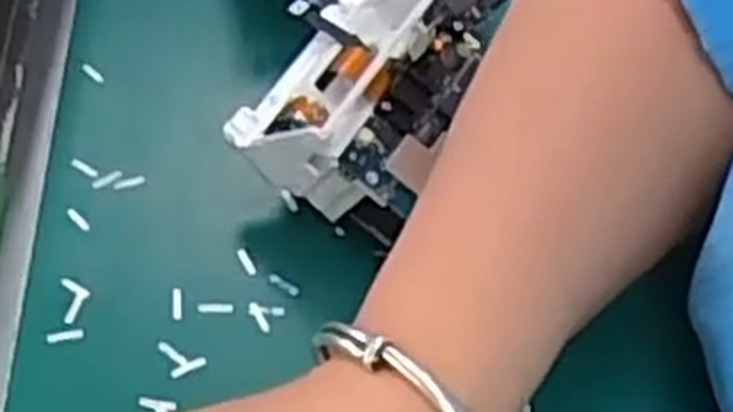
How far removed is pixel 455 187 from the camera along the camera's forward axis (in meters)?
0.298

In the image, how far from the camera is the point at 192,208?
0.420m

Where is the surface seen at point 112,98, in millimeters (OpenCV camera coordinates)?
(-97, -41, 442)

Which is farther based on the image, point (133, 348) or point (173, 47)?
point (173, 47)

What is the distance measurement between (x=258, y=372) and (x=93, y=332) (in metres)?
0.056

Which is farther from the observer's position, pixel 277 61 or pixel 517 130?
pixel 277 61

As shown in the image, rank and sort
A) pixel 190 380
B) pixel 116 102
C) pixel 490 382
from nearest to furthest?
pixel 490 382, pixel 190 380, pixel 116 102

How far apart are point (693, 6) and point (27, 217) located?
0.764 feet

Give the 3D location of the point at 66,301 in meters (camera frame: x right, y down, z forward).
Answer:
(-0.100, 0.032, 0.387)

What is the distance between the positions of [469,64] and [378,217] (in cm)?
6.1

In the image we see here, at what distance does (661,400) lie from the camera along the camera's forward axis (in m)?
0.362

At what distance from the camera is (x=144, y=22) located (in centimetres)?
46.7

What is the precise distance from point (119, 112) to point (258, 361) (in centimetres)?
11.9

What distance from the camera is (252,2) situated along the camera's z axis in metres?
0.473

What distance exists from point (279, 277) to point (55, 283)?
75 millimetres

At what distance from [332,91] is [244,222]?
0.206ft

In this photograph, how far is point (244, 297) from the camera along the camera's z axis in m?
0.390

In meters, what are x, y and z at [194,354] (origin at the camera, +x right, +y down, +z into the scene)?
(-0.056, 0.048, 0.378)

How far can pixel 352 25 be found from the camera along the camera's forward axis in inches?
16.24

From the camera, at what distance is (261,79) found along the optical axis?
0.455 metres

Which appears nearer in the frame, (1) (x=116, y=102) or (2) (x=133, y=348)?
(2) (x=133, y=348)

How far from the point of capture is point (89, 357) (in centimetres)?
37.5

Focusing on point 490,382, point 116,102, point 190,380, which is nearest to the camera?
point 490,382
